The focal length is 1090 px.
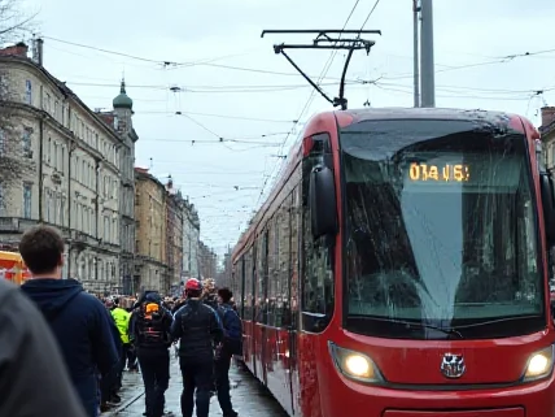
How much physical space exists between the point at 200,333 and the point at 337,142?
4228 millimetres

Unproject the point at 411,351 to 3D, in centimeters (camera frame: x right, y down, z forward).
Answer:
(110, 118, 891)

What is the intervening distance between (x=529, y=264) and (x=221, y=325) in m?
5.03

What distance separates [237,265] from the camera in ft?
84.4

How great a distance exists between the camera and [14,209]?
6881cm

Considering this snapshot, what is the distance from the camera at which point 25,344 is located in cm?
178

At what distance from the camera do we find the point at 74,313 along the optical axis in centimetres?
684

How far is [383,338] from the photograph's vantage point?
899cm

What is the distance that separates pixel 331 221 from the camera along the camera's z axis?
29.3ft

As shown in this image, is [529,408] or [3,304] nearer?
[3,304]

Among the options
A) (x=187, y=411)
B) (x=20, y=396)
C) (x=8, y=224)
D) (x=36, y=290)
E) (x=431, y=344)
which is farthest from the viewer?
(x=8, y=224)

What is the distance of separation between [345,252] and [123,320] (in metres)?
11.3

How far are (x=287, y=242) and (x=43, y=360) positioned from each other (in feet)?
34.0

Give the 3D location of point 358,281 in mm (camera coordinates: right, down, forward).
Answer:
(687, 616, 9219)

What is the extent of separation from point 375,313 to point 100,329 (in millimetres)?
2902

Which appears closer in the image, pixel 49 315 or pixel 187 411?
pixel 49 315

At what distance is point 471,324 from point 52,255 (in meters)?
3.87

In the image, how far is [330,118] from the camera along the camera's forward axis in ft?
32.2

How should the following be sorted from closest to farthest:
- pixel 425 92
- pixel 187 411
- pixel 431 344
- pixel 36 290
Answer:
pixel 36 290
pixel 431 344
pixel 187 411
pixel 425 92

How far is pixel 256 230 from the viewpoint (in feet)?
58.8

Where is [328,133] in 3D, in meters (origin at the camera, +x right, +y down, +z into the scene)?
(0.46, -0.67, 9.68)

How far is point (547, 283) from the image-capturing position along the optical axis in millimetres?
9323

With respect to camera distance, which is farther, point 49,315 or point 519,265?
point 519,265
